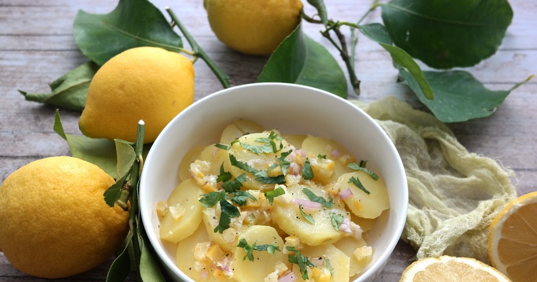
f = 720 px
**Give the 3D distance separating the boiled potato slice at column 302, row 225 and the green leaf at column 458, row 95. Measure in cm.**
~19.3 centimeters

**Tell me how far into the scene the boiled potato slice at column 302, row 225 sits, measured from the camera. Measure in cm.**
~41.8 centimeters

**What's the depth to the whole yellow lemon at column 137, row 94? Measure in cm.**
~47.1 centimeters

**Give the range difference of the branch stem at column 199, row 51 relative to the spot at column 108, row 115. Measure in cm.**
~7.2 centimeters

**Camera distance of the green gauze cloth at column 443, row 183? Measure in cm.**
~50.8 centimeters

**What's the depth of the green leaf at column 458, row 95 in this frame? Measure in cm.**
~54.1 centimeters

